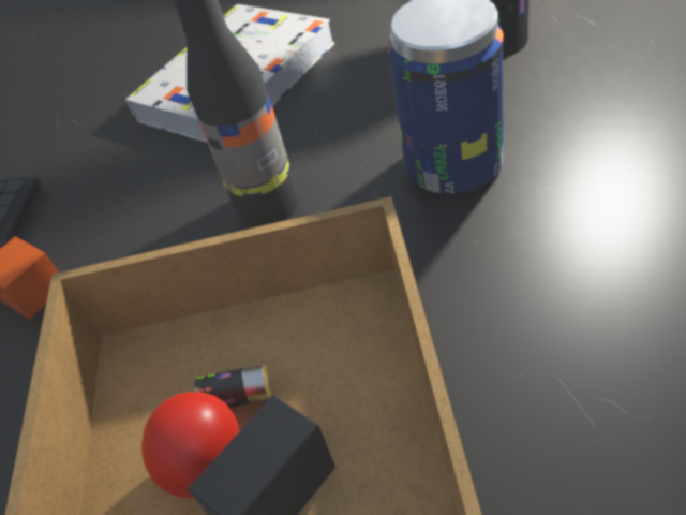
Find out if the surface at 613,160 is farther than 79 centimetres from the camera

no

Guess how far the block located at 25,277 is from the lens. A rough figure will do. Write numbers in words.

fifty-eight centimetres

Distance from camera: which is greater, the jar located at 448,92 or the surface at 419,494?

the jar located at 448,92

